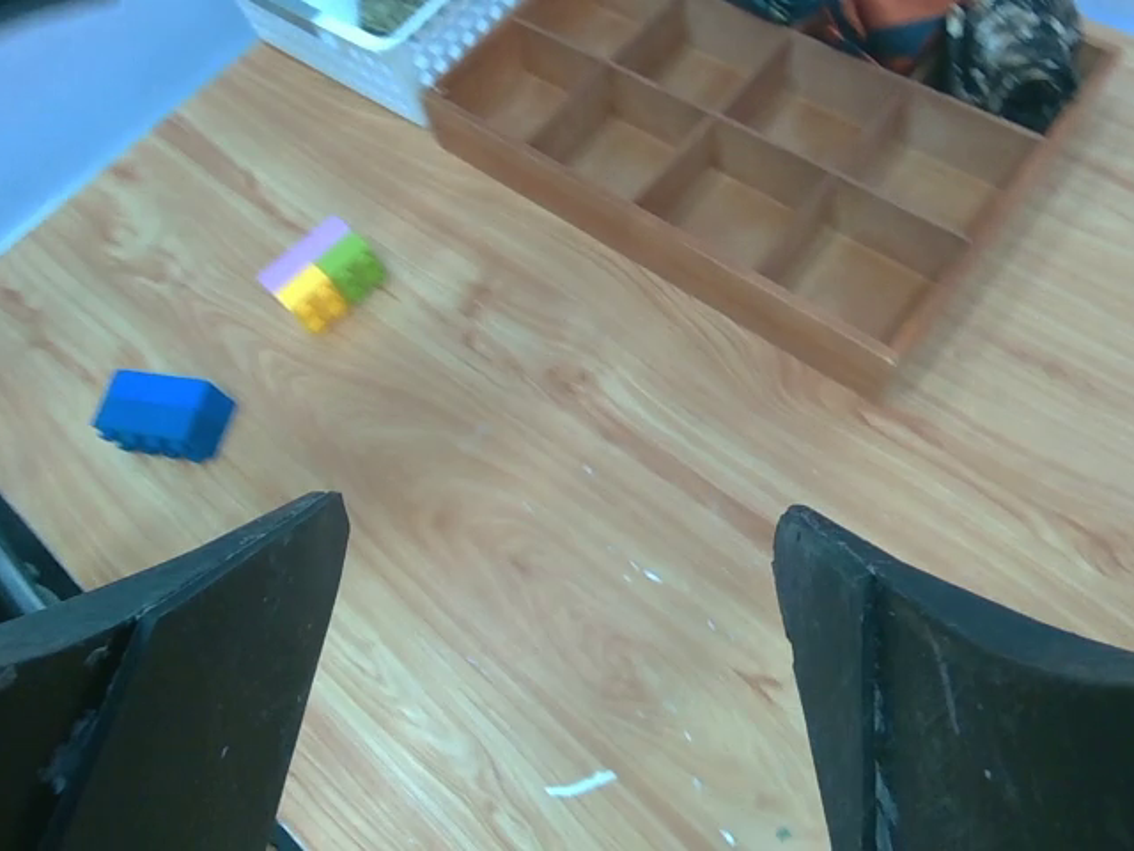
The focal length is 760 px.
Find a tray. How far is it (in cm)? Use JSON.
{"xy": [803, 185], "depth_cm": 46.0}
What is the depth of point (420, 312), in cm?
48.7
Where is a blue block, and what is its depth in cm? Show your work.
Position in the image: (167, 412)
Edges: (101, 404), (227, 425)
Size in pixels = sqrt((227 - 101)^2 + (425 - 404)^2) = 128 px
Real size ≈ 7.2 cm
Distance from the camera = focal length * real size / size in pixels = 760 * 7.2 / 128 = 42.8 cm
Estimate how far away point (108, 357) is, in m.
0.50
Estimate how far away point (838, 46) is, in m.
0.48
